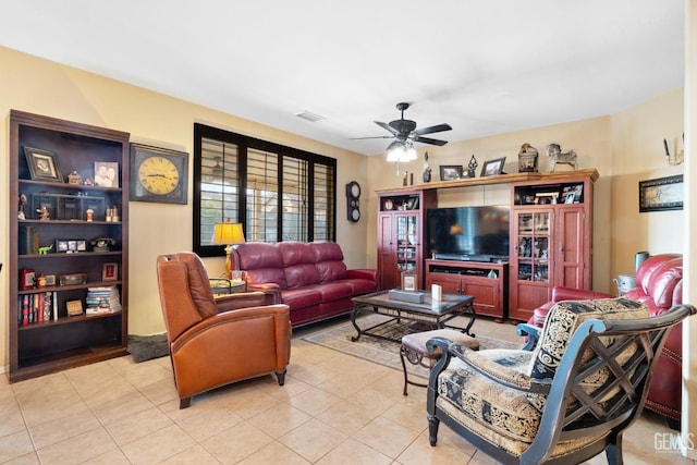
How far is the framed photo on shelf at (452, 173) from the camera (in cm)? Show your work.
Edge pixels: (439, 172), (463, 172)
True size ≈ 38.6 cm
Size in pixels = 463 - 439 = 24 px
Focal length ≈ 340 px
Distance from the camera = focal length * true size / size in pixels = 340 * 38.6 / 24 = 546.8 cm
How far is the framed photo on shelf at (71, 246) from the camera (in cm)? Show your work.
Edge pixels: (54, 246), (87, 246)
True size ≈ 30.1 cm
Size in pixels = 87 - 54 = 33 px
Distance from the camera = focal length * true size / size in pixels = 340 * 30.1 / 33 = 310.1 cm
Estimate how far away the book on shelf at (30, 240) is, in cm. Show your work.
Edge pixels: (29, 226), (29, 254)
True size ≈ 24.8 cm
Size in pixels = 254 - 226 = 28 px
Distance from the camera = focal length * true size / size in pixels = 340 * 24.8 / 28 = 301.1 cm
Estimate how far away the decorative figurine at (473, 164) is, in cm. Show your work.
Edge pixels: (474, 155), (469, 177)
True size ≈ 36.8 cm
Size in pixels = sqrt((474 - 469)^2 + (177 - 155)^2) = 23 px
Distance from the camera = focal length * true size / size in pixels = 340 * 36.8 / 23 = 544.0 cm
